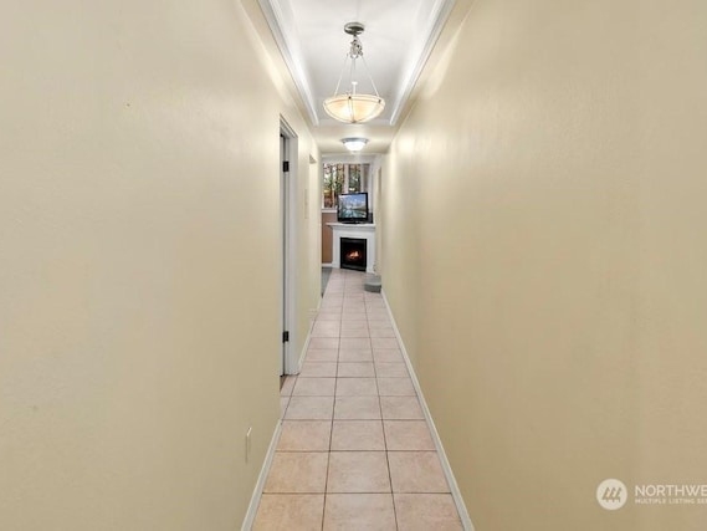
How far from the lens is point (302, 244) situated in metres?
4.35

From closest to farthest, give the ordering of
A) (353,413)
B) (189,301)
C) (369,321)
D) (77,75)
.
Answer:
(77,75) → (189,301) → (353,413) → (369,321)

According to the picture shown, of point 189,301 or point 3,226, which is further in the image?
point 189,301

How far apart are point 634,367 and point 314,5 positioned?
2476mm

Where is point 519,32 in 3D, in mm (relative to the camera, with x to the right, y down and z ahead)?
(533, -744, 1410)

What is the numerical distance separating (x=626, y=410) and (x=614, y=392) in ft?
0.15

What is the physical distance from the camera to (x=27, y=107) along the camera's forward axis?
0.63 meters

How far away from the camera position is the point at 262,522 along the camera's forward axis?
2.11 meters

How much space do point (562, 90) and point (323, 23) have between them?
204 centimetres

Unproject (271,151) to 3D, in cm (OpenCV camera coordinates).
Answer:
(-49, -68, 262)

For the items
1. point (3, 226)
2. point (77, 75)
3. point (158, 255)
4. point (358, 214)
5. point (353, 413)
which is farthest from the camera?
point (358, 214)

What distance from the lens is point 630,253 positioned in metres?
0.86

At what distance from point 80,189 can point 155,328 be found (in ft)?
1.40

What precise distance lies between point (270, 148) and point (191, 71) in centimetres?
131

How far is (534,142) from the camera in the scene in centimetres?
131

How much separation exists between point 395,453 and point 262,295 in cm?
129

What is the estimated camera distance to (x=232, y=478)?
179 centimetres

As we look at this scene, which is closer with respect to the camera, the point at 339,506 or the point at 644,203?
the point at 644,203

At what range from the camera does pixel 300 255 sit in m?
4.20

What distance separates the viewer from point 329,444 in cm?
281

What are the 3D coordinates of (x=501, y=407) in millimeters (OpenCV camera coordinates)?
(536, 514, 1594)

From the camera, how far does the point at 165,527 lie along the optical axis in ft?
3.72

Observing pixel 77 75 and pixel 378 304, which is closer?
pixel 77 75
